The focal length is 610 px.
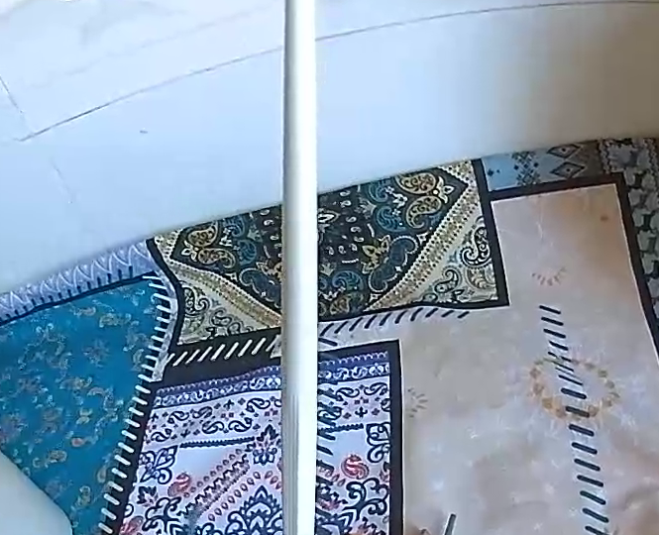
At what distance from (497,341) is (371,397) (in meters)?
0.085

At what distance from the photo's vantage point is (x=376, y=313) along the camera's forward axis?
408 millimetres

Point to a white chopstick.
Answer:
(299,219)

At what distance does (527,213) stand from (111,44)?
296mm

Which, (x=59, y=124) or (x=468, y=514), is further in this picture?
(x=59, y=124)

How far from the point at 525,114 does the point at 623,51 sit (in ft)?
0.269

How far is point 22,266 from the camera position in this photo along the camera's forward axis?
0.486m

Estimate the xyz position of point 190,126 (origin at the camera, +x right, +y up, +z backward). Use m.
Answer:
(-0.092, 0.100, -0.406)

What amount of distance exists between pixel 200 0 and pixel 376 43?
0.355 ft

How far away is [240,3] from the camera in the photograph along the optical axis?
0.350 meters

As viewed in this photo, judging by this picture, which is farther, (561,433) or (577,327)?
(577,327)

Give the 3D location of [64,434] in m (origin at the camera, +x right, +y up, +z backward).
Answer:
(-0.195, -0.116, -0.407)

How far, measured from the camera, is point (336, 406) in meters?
0.363

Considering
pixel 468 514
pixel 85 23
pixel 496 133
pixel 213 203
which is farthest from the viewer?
pixel 213 203

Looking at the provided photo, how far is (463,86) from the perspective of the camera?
378mm

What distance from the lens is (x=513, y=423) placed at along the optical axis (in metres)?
0.319

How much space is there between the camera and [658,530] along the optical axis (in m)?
0.247

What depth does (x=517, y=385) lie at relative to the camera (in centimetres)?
33.4
